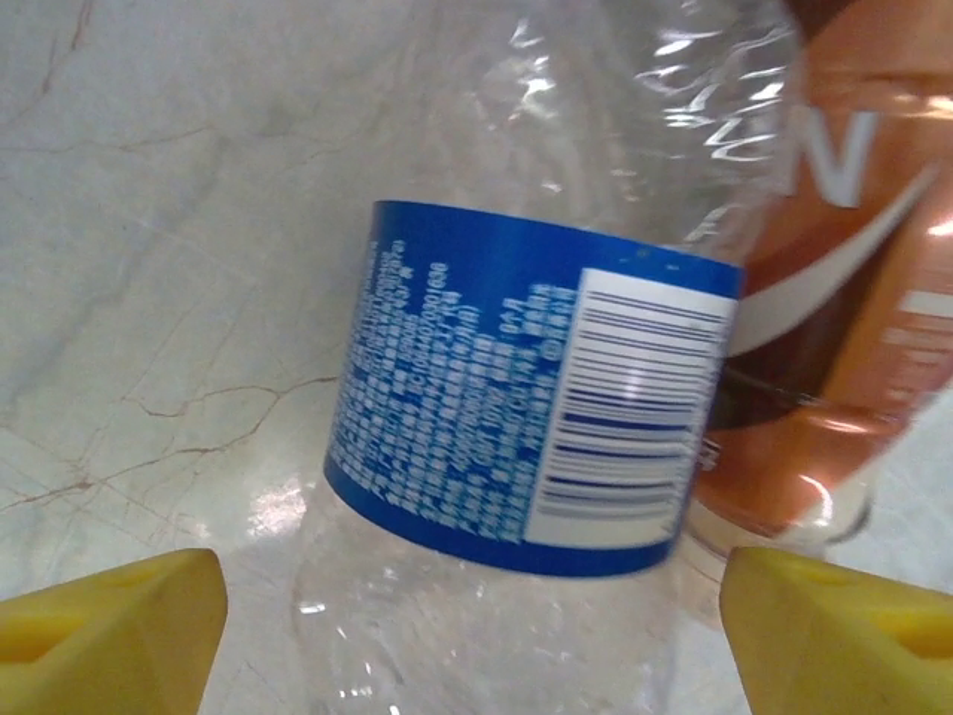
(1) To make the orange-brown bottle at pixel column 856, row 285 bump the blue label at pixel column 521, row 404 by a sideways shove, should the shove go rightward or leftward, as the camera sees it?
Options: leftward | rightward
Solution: leftward
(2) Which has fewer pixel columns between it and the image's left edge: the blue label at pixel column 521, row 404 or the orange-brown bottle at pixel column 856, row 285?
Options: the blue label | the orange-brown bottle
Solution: the blue label
